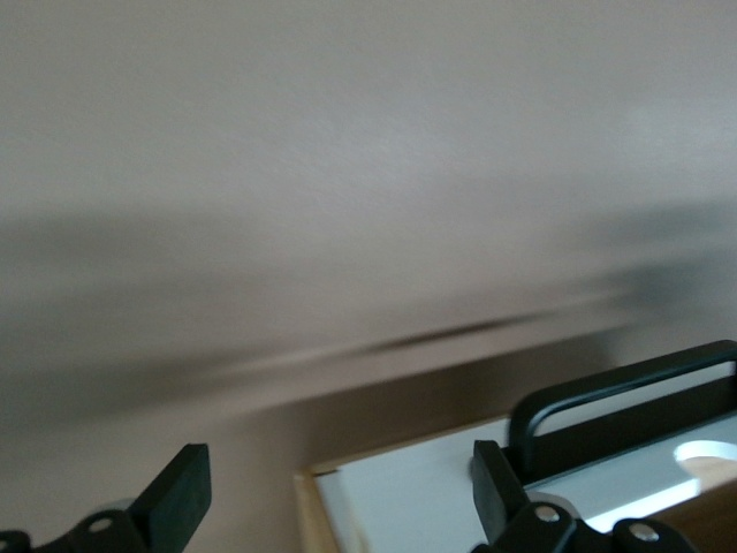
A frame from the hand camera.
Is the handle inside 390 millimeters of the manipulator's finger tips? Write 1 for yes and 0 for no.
1
